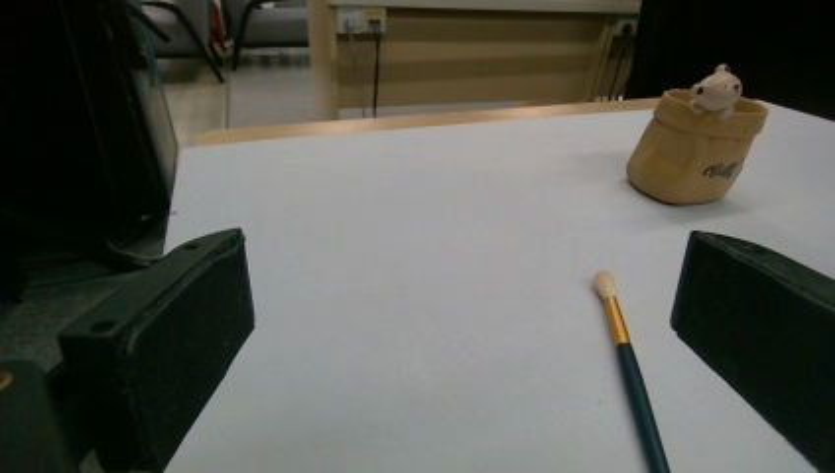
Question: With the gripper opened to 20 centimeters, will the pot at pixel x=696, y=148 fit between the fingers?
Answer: yes

